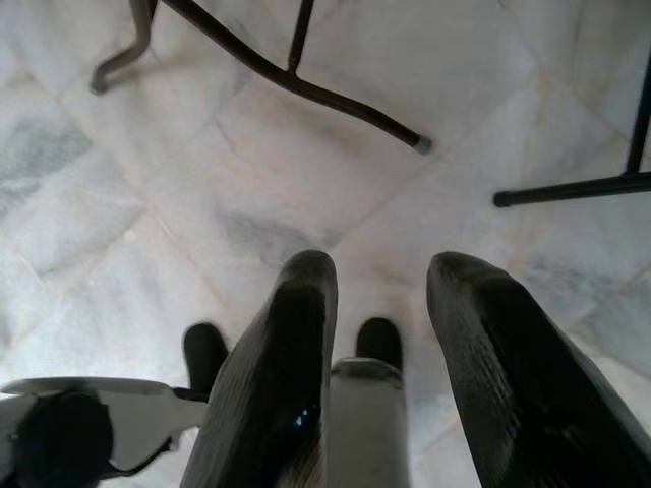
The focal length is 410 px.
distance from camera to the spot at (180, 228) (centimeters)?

71.5 centimeters

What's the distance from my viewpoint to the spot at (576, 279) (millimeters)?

608 millimeters

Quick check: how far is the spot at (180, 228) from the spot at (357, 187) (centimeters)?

31.5 centimeters

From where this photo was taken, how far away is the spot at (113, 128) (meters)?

0.776 meters

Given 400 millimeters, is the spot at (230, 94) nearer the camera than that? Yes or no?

no

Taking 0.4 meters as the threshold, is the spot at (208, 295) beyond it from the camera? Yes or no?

yes

